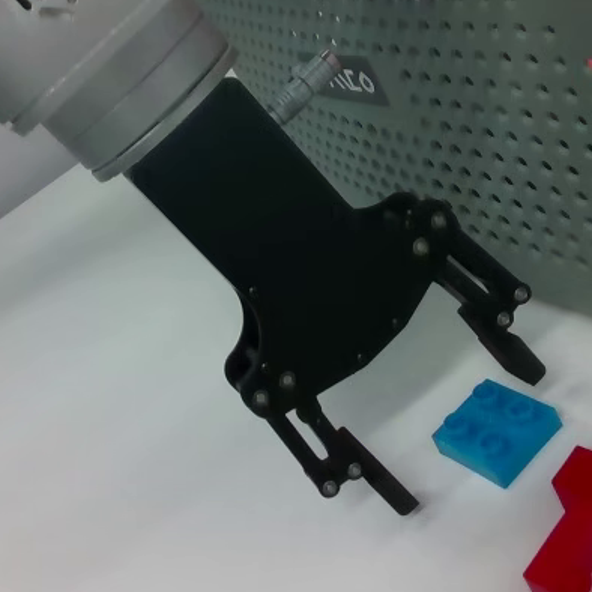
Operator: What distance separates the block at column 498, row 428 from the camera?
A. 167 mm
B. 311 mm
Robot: B.
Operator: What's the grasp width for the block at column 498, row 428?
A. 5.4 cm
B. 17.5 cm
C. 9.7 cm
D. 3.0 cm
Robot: D.
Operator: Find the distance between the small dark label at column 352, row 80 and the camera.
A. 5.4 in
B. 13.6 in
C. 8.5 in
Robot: B.
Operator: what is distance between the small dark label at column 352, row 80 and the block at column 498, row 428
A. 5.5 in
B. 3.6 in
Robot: A.
